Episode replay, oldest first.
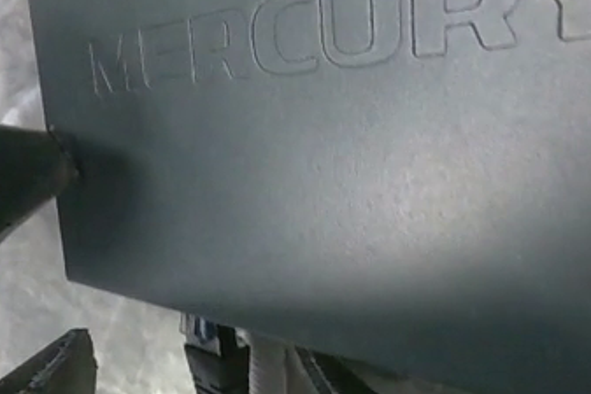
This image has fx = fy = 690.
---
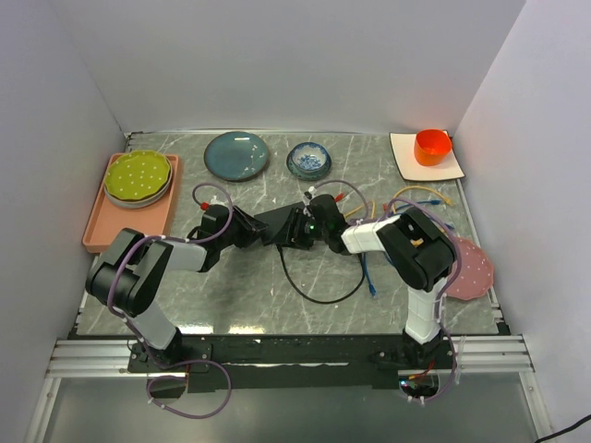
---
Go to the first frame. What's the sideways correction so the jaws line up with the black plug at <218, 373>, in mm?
Right by 7 mm
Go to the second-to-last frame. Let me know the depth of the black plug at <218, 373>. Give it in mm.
Approx. 151 mm
